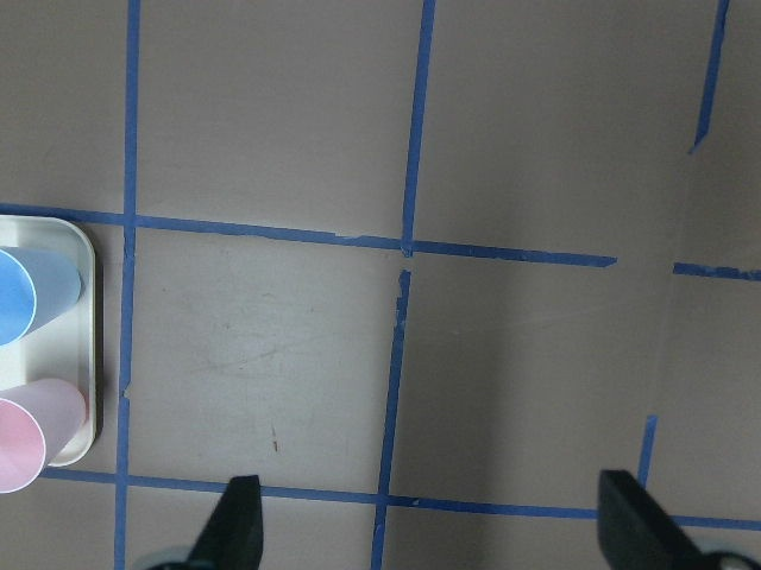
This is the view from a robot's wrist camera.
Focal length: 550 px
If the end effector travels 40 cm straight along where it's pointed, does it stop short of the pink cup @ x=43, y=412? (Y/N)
N
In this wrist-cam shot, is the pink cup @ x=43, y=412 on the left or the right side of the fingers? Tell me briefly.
Left!
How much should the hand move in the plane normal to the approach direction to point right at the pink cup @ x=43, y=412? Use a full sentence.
It's 28.0 cm left and 7.1 cm down in the gripper's frame.
